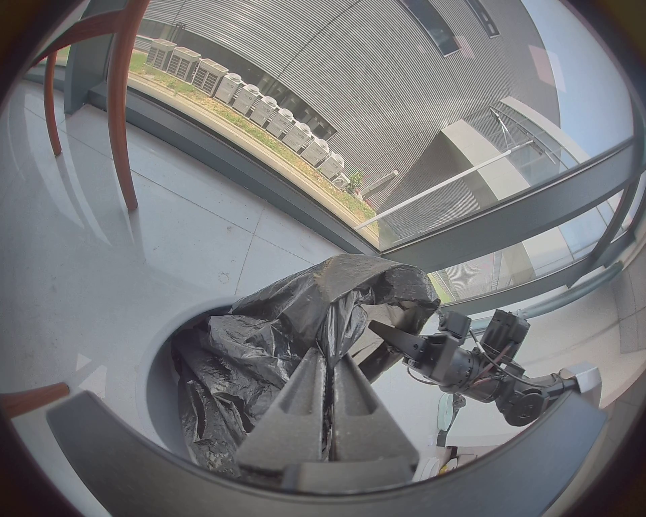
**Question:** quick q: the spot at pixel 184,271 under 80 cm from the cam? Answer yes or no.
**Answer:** yes

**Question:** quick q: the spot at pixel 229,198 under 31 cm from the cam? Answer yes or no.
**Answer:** no

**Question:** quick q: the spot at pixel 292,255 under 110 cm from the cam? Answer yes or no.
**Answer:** yes

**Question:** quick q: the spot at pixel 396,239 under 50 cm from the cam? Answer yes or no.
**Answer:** no

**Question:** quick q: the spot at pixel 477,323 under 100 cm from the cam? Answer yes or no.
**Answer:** no

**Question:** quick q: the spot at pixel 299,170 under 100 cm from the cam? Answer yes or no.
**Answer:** yes

